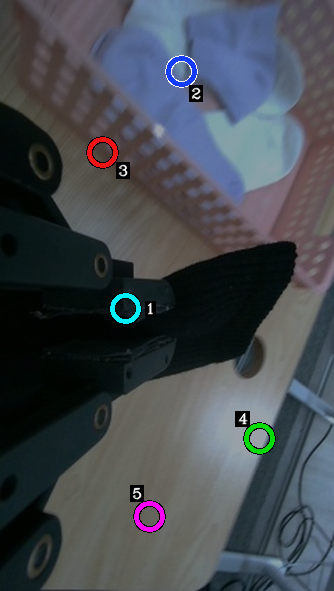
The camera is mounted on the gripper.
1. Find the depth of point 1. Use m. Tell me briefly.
0.08 m.
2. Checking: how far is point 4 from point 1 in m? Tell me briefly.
0.34 m or so.
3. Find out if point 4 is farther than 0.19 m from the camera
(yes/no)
yes
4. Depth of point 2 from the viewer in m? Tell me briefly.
Close to 0.26 m.
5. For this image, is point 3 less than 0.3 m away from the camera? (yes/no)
yes
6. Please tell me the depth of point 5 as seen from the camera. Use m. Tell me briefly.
Roughly 0.29 m.
